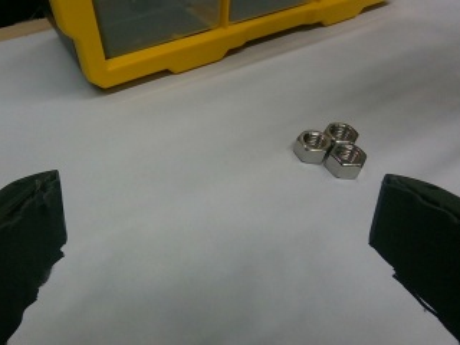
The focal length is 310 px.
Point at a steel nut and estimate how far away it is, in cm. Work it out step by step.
Location: (345, 160)
Edge pixels: (337, 177), (353, 145)
Size in pixels = sqrt((353 - 337)^2 + (177 - 145)^2) = 36 px
Actual size ≈ 2.4 cm
Depth = focal length * actual size / size in pixels = 310 * 2.4 / 36 = 20.7 cm
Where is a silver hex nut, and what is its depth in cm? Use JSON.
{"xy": [344, 134], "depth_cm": 21.0}
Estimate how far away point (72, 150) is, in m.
0.222
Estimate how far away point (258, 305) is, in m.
0.147
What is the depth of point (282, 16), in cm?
31.3
